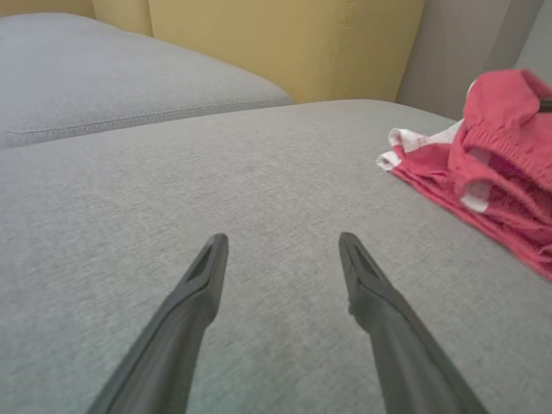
- What's the distance to the point at (35, 394) from the camera position, in inches? A rough figure will do.
- 3 inches
- Tell me the distance from the viewpoint to the garment at (518, 172). (Unit: inches) A rough figure will do.
- 7 inches
- Work out whether the point at (485, 204) or the point at (1, 276) is the more distant one.
- the point at (485, 204)
- is the point at (35, 146) behind the point at (310, 270) depth-wise
Yes or no?
- yes
- Camera-to-point at (431, 282) range, in inches? A rough figure will do.
- 6 inches
- Now find how far the garment at (518, 172) is from the point at (164, 345). (Unit: inches) A rough figure will do.
- 9 inches
